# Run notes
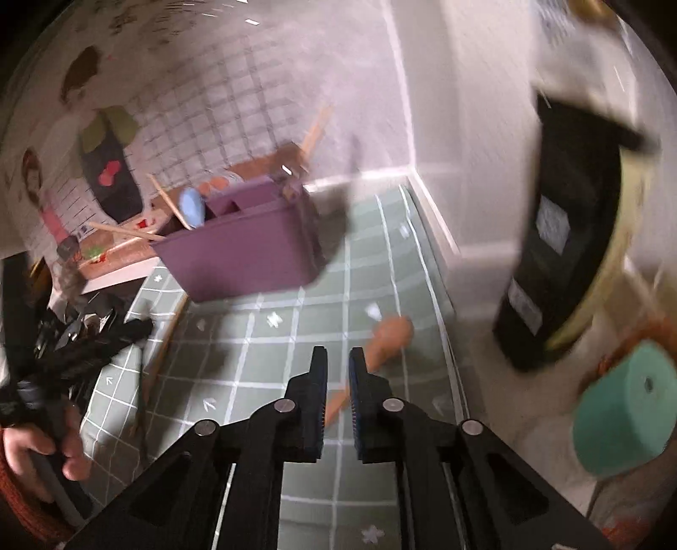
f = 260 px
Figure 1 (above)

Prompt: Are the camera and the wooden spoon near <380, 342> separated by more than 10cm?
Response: yes

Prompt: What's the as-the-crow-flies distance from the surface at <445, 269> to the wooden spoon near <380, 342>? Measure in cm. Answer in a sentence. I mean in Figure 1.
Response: The real-world distance between the surface at <445, 269> and the wooden spoon near <380, 342> is approximately 8.1cm.

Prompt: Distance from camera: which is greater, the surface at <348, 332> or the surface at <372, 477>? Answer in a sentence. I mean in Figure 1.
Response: As for the surface at <348, 332> and the surface at <372, 477>, the farther away is the surface at <348, 332>.

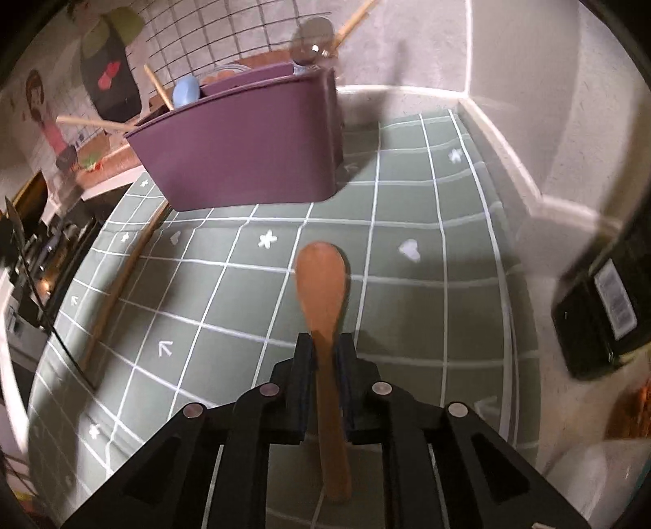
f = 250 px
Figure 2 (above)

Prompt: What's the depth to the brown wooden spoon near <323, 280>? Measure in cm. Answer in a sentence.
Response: The brown wooden spoon near <323, 280> has a depth from the camera of 14.7cm.

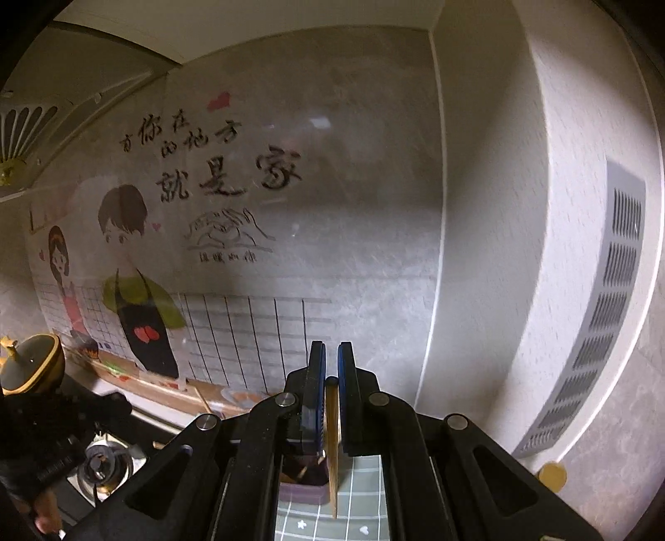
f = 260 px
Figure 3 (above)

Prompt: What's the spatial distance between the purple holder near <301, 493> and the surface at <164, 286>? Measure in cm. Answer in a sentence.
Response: The direct distance between the purple holder near <301, 493> and the surface at <164, 286> works out to 40.4cm.

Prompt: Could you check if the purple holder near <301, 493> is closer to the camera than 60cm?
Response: yes

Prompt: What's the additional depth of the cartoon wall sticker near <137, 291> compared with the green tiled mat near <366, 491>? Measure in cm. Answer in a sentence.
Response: The cartoon wall sticker near <137, 291> sits deeper in the scene than the green tiled mat near <366, 491>, by 6.0cm.

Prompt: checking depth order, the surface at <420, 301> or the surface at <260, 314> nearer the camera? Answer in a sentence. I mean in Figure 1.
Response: Of the surface at <420, 301> and the surface at <260, 314>, the one in front from the camera's view is the surface at <420, 301>.

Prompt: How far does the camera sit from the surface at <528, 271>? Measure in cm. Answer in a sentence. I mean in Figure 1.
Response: Looking through the camera, the surface at <528, 271> is about 13.2cm away.

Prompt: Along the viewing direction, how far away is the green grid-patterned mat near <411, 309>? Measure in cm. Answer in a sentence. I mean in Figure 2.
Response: The green grid-patterned mat near <411, 309> is at a depth of 13.4cm.

